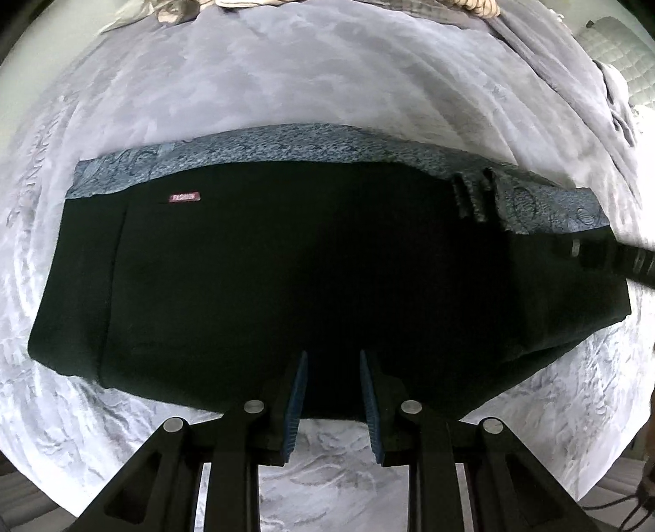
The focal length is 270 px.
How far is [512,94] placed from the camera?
9.95 inches

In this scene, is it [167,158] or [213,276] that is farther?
[167,158]

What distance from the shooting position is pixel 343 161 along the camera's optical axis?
0.588 ft

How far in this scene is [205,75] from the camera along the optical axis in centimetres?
21.3

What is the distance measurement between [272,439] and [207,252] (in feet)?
0.362

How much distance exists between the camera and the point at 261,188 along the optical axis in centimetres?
16.0

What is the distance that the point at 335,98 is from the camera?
210 mm

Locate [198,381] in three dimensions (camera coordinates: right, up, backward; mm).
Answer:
(-68, -58, -118)

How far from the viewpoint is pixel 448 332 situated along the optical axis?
0.130 metres

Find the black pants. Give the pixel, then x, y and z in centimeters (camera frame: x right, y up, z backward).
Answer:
[288, 272], at (-2.0, -0.4, -13.8)

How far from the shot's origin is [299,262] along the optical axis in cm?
14.1

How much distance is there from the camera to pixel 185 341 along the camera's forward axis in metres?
0.124

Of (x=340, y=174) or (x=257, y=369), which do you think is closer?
(x=257, y=369)

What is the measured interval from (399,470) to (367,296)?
113 millimetres

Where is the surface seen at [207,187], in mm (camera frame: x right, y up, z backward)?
(-80, 53, -161)

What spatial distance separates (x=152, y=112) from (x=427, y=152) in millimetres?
262

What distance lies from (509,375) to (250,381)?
0.151m

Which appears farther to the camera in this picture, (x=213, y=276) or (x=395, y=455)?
(x=213, y=276)

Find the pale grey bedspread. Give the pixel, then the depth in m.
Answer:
(288, 85), 0.211 m
